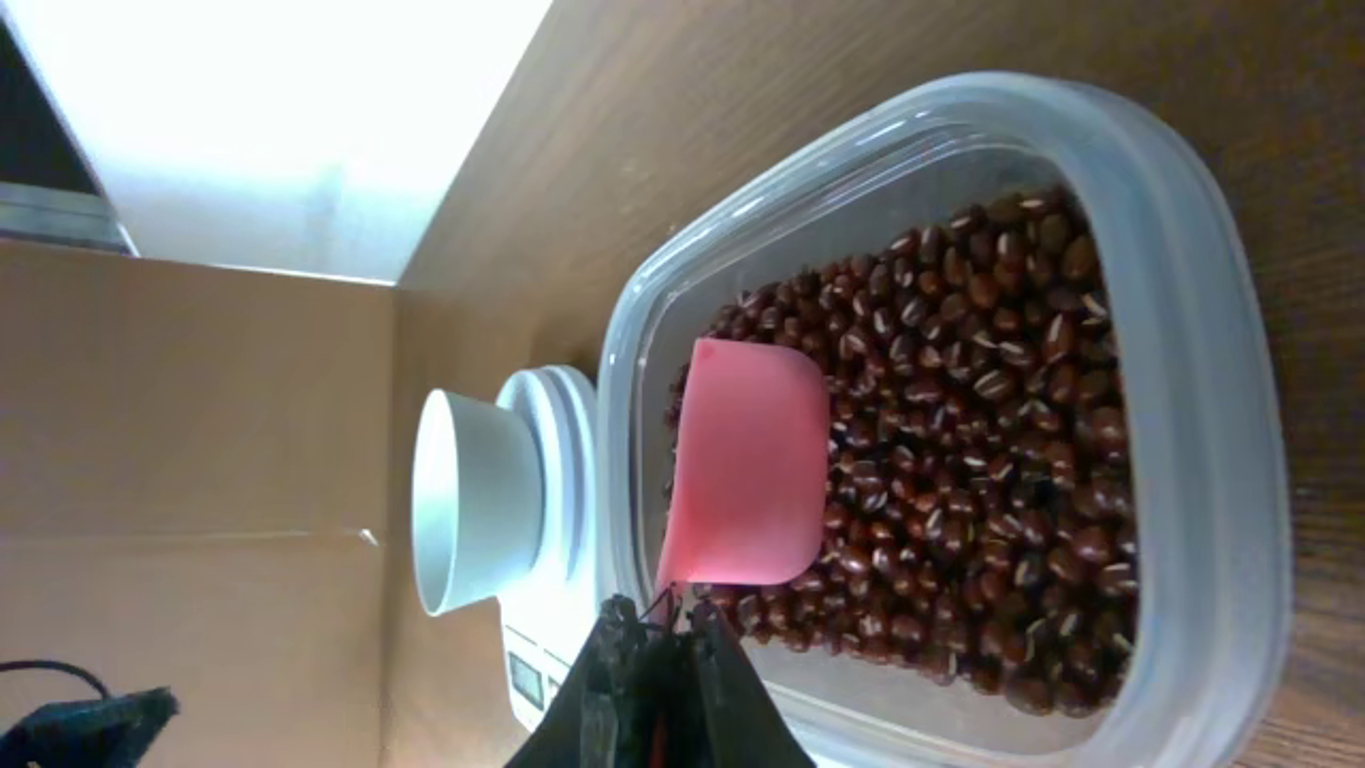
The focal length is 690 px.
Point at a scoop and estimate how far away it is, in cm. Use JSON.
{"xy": [741, 540], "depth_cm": 10.4}
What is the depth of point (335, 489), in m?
1.084
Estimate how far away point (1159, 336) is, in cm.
7.8
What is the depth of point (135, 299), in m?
1.003
